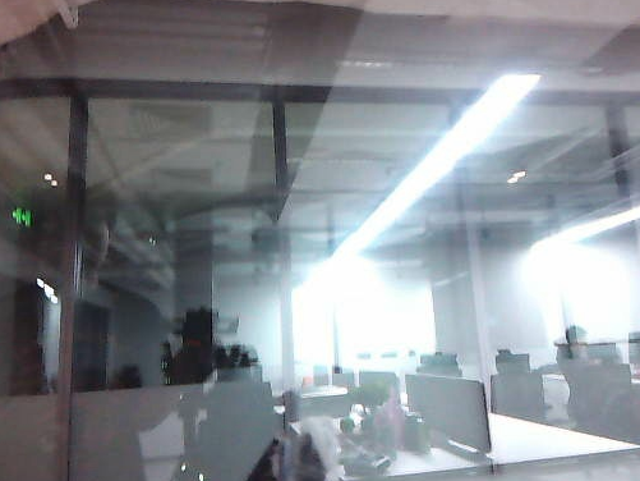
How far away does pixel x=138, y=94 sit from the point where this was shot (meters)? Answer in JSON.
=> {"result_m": 2.85}
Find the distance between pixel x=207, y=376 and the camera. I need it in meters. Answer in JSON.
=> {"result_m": 2.91}
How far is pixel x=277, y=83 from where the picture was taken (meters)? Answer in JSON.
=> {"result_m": 2.77}
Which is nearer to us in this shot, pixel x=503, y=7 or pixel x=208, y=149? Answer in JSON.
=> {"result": "pixel x=503, y=7"}
